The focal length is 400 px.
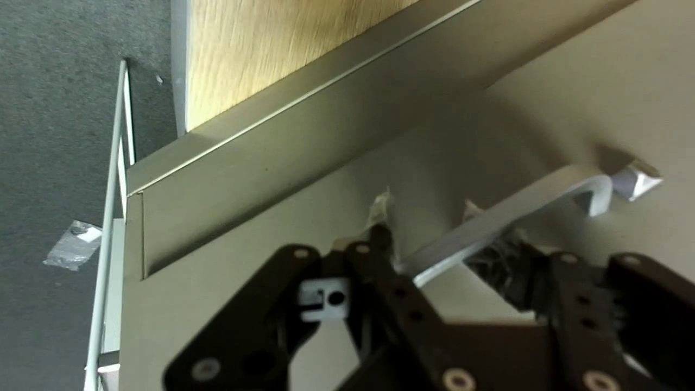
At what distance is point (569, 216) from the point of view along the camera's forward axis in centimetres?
16.8

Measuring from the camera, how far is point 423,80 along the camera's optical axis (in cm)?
26.2

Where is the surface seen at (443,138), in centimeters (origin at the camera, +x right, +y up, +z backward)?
(5.1, 3.2, -21.9)

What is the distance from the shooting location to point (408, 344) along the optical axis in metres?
0.08

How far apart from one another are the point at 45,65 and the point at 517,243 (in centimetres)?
132.5

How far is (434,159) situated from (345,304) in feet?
0.39

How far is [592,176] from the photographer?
14.6 centimetres

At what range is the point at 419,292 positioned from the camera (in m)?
0.10

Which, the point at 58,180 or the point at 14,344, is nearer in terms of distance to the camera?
the point at 58,180

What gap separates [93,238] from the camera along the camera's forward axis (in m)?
1.47

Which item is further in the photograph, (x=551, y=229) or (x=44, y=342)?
(x=44, y=342)

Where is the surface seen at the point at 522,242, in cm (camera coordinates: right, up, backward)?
(5.8, -1.6, -13.6)

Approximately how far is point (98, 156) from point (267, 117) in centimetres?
122.7

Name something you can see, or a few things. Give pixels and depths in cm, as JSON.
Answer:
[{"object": "metal handle", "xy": [505, 216], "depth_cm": 14.8}]

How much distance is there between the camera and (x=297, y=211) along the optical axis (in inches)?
9.07

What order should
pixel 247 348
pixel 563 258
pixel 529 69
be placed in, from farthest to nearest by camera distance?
pixel 529 69, pixel 563 258, pixel 247 348

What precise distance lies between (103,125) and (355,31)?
118.1cm

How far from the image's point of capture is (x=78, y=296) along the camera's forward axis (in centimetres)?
162.5
